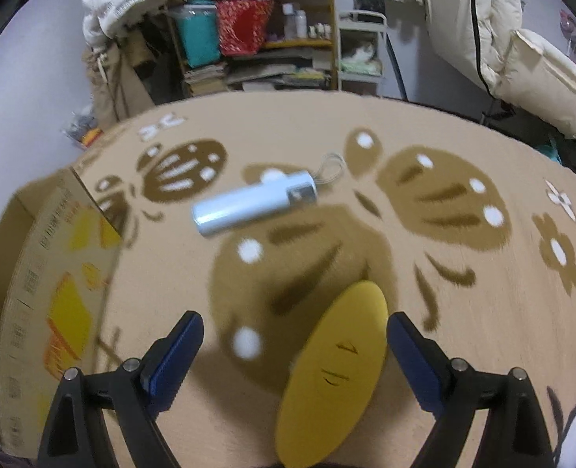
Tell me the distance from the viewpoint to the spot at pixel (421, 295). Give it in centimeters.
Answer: 16.0 cm
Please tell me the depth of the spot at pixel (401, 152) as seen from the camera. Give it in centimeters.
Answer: 25.3 cm
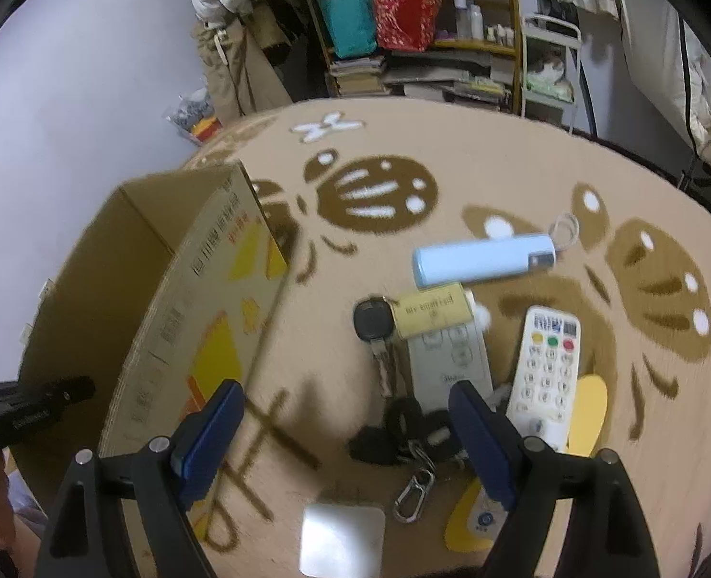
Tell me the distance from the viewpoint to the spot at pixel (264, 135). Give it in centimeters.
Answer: 39.8 cm
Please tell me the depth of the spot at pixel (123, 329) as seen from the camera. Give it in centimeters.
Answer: 20.6 cm
